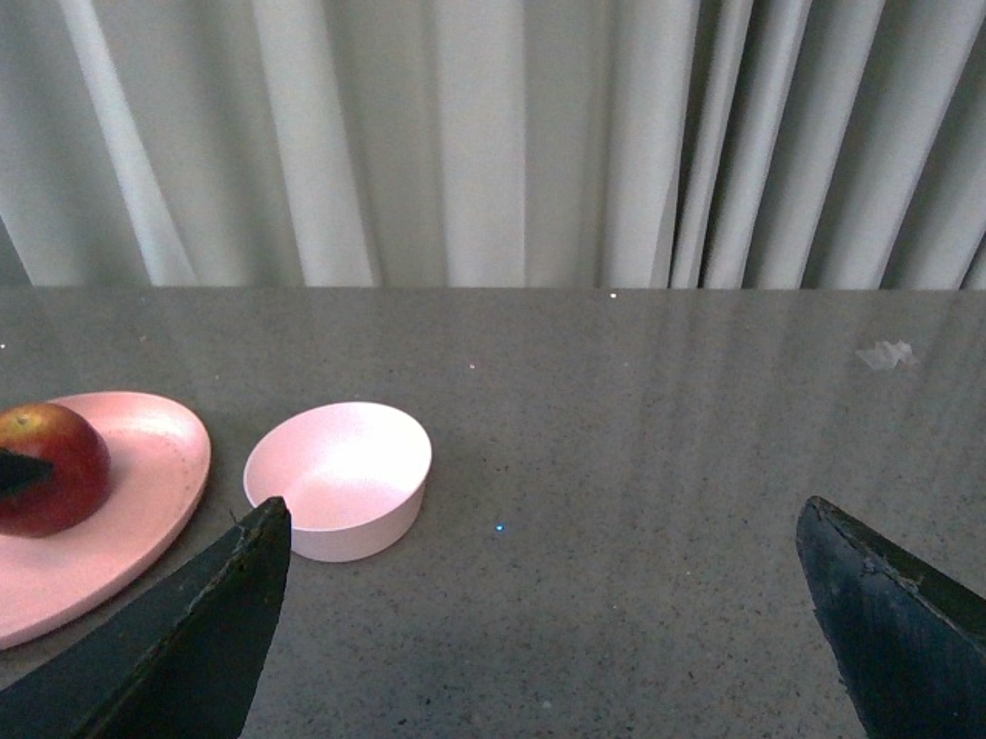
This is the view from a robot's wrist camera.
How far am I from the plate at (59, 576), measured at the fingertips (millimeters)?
Around 398 millimeters.
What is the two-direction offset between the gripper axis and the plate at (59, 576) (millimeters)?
Left: 274 millimeters, down: 222 millimeters.
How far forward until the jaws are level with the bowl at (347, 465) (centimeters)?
Around 28.5 centimeters.
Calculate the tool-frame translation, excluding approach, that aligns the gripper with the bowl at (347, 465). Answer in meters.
Left: 0.117 meters, down: 0.215 meters.
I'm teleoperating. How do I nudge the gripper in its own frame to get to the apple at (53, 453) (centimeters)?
Left: 28.7 centimeters, down: 16.5 centimeters, forward: 23.2 centimeters.
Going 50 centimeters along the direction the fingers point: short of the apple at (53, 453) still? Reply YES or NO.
NO.
